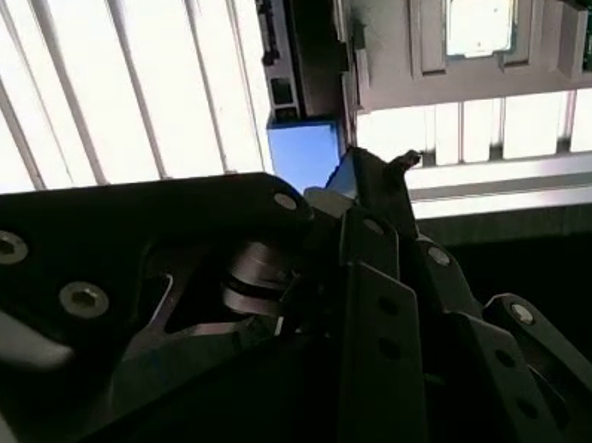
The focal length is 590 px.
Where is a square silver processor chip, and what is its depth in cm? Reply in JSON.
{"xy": [481, 11], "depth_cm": 28.6}
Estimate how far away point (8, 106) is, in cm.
33.5
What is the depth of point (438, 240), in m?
1.353
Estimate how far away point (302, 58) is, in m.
0.164
